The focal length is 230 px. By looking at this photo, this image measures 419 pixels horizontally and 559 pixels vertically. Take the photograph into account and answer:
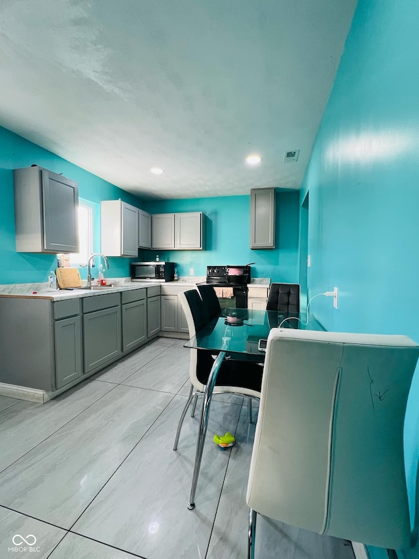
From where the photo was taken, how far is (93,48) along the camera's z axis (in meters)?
1.40

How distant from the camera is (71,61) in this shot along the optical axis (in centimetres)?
149

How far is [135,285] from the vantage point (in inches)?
139

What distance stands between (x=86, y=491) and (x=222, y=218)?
12.8ft

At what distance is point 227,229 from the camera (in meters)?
4.27

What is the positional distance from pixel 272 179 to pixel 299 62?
2.03 metres

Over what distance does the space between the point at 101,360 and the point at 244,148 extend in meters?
2.82

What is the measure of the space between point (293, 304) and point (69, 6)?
2.69 meters

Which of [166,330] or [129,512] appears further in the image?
[166,330]

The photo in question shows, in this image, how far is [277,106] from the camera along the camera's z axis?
1882 mm

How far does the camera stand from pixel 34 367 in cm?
206

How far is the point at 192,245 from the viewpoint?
163 inches

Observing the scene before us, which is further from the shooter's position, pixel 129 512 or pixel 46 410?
pixel 46 410

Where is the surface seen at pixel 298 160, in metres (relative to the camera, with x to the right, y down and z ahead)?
(1.06, -1.43, 2.79)

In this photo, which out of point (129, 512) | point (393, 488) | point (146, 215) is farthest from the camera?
point (146, 215)

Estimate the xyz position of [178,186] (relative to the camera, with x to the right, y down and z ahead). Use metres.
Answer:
(-0.51, -1.51, 3.78)

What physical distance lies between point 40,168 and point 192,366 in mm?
2333

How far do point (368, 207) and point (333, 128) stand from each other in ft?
3.05

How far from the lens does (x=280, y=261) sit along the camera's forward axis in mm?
4090

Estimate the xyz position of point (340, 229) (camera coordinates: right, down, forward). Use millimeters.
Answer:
(768, -296, 1369)

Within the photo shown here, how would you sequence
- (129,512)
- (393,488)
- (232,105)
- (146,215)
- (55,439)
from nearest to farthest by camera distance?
(393,488) < (129,512) < (55,439) < (232,105) < (146,215)

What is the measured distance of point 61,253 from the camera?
2729 millimetres

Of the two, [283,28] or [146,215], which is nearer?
[283,28]
